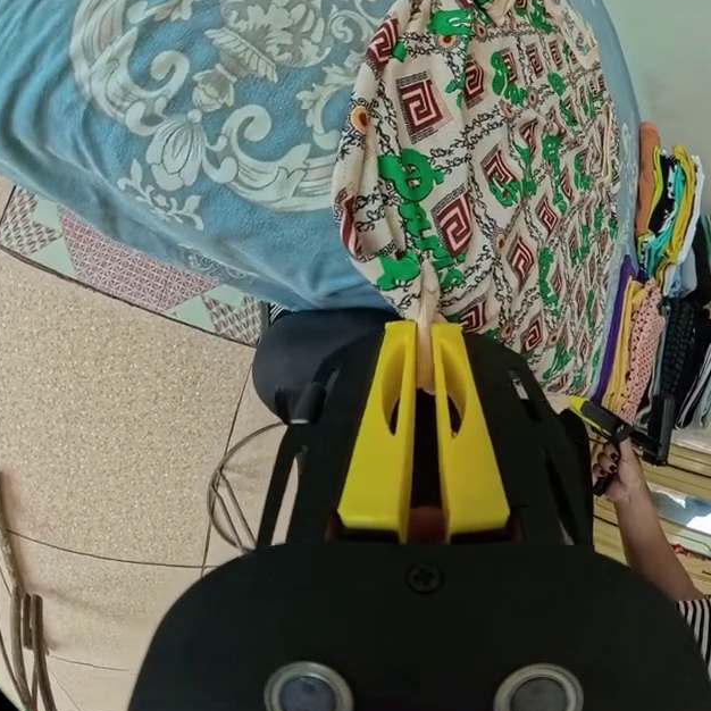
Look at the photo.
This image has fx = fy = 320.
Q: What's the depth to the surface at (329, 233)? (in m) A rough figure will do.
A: Roughly 0.18 m.
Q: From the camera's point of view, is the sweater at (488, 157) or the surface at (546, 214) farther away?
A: The surface at (546, 214).
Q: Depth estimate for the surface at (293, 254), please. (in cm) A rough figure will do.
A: Roughly 19 cm.
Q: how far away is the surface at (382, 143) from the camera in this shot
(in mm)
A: Roughly 158 mm.
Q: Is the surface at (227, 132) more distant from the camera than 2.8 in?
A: Yes.
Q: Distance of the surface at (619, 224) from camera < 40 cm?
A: No.
